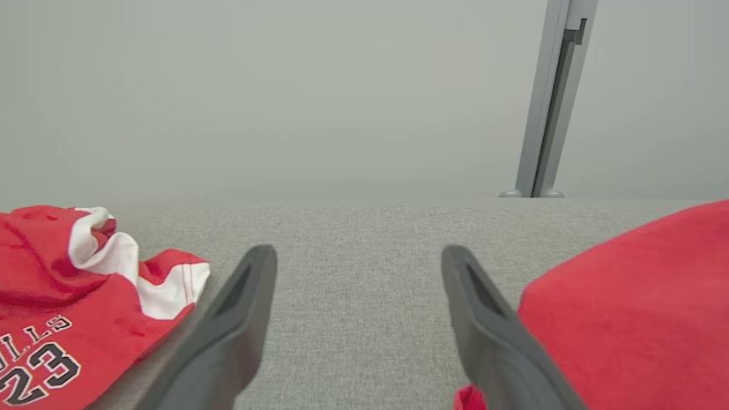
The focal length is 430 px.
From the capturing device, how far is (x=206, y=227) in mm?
375

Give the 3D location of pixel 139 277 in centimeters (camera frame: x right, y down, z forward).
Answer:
(-14.8, 4.8, 28.1)

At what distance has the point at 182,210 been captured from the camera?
1.359 feet

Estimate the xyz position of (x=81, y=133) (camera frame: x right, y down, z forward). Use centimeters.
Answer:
(-47.1, -11.9, 71.8)

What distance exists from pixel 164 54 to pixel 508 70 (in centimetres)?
51.0

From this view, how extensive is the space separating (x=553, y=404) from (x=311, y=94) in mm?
645

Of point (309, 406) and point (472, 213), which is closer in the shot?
point (309, 406)

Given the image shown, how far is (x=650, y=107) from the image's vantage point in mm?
648

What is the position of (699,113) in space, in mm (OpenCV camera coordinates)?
(515, -142, 646)

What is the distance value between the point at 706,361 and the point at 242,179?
67.7 centimetres

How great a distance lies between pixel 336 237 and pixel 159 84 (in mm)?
484

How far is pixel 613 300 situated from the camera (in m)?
0.199

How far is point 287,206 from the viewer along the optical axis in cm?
40.9

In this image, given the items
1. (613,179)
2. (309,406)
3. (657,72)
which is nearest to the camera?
(309,406)

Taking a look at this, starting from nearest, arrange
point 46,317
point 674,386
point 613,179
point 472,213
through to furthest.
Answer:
point 674,386 → point 46,317 → point 472,213 → point 613,179

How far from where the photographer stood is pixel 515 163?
2.291ft

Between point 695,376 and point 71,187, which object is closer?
point 695,376

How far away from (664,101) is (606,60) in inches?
4.63

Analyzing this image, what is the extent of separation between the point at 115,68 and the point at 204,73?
137 mm

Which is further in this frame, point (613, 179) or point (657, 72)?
point (613, 179)

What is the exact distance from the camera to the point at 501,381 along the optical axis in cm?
7.1

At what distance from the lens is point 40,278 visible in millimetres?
261

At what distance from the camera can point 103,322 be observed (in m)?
0.245
